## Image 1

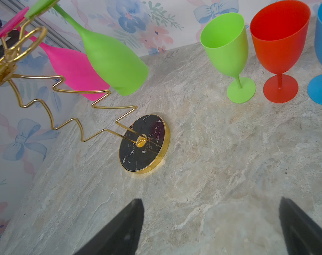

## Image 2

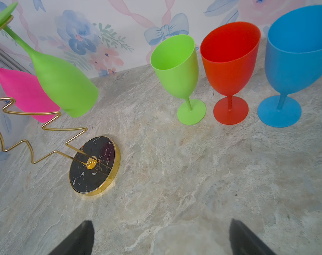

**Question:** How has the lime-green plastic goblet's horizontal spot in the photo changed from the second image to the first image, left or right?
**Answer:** Right.

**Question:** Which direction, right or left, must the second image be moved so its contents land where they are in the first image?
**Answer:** Right.

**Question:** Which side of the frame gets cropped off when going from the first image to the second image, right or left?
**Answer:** Left.

